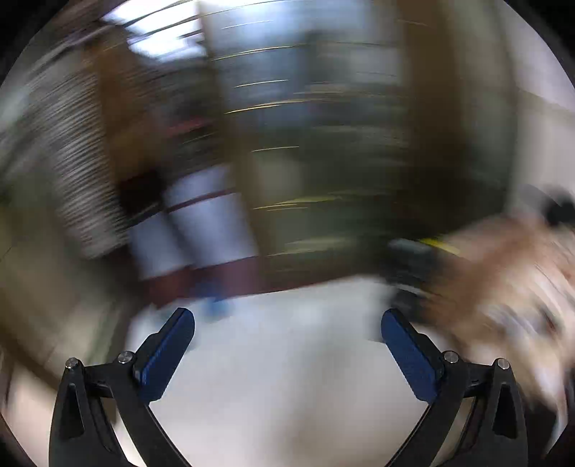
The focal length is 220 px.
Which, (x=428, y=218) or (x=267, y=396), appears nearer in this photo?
(x=267, y=396)

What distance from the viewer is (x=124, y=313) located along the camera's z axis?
769mm

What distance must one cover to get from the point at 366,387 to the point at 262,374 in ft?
1.245

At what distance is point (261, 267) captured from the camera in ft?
3.271

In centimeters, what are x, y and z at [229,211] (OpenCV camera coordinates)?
(-22.3, -14.0, 84.1)

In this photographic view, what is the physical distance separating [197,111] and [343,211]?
65.7 cm

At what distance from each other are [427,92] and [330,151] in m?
0.466

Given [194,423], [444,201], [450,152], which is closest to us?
[194,423]

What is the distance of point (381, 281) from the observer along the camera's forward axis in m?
0.981

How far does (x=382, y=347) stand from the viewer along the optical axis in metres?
0.719

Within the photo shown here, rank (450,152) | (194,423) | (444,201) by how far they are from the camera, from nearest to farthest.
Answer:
(194,423)
(450,152)
(444,201)

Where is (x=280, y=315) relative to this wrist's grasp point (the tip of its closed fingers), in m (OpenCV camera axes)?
(-0.024, 0.265, 0.801)

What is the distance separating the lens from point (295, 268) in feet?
3.320

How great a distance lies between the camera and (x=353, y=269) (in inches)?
40.56

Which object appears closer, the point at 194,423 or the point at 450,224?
the point at 194,423

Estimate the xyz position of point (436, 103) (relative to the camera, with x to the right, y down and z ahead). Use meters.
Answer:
(0.570, -0.543, 0.552)

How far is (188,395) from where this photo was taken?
655 millimetres

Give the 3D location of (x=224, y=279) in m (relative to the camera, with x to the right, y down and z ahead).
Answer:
(-0.337, 0.179, 1.165)

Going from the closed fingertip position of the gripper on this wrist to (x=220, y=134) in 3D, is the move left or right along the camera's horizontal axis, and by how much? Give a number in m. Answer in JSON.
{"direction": "left", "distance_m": 0.221}

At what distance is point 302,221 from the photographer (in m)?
0.868

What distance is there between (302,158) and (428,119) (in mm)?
529

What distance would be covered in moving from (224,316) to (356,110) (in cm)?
100.6

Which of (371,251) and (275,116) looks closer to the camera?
(275,116)

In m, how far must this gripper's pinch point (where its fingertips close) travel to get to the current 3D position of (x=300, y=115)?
0.680

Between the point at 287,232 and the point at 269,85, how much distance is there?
1.863ft

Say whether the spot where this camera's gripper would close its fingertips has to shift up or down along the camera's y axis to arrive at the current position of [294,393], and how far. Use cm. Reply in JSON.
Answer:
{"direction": "down", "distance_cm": 47.3}

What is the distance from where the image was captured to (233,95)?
57.3 centimetres
